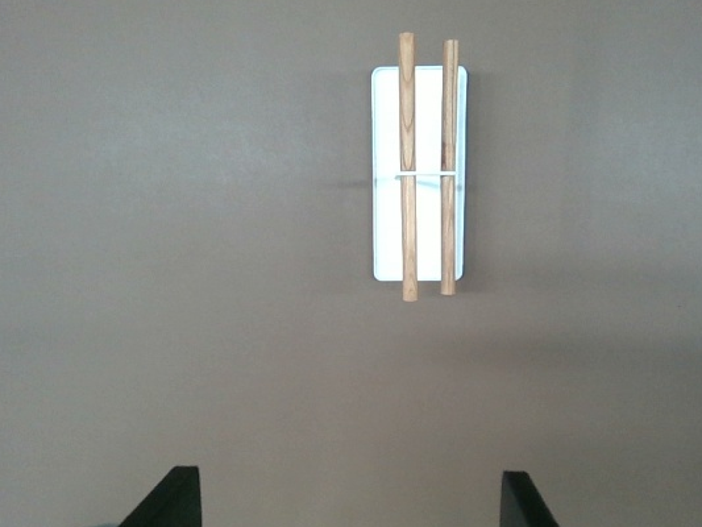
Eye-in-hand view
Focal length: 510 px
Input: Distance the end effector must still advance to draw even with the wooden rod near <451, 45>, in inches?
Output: about 13.1 inches
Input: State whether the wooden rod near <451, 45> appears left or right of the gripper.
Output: right
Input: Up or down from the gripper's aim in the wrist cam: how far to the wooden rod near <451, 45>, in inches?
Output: 10.9 inches up
